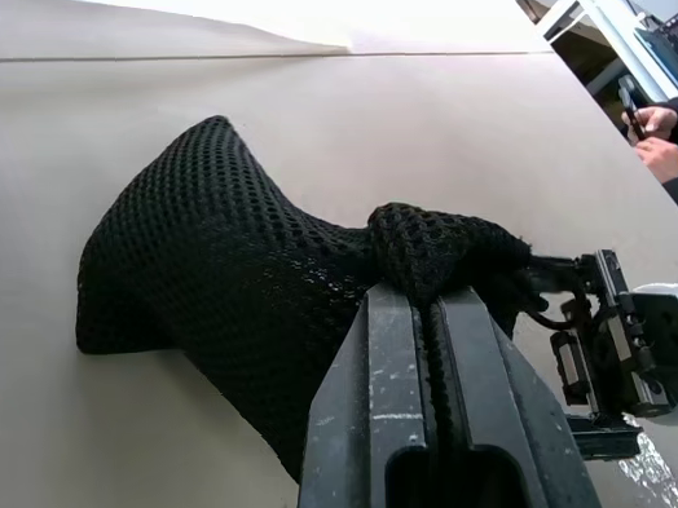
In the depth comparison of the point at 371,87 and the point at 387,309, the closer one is the point at 387,309.
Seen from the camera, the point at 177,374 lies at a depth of 17.0 centimeters.
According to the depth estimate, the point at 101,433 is 15.0 centimeters from the camera.
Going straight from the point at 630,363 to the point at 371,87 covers 23.2 centimeters.
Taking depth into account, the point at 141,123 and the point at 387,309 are 17.8 centimeters apart.
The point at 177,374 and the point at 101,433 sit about 2.9 centimeters from each other.
